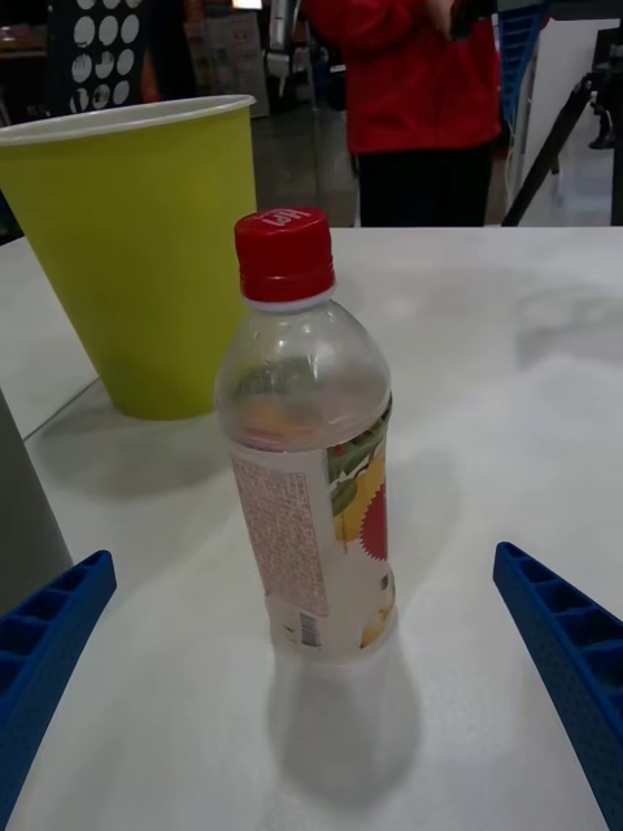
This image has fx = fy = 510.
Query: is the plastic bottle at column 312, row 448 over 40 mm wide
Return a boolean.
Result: true
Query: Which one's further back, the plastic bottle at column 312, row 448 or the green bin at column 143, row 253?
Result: The green bin, by depth.
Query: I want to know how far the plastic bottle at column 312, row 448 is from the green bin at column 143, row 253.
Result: Straight line: 24.9 cm.
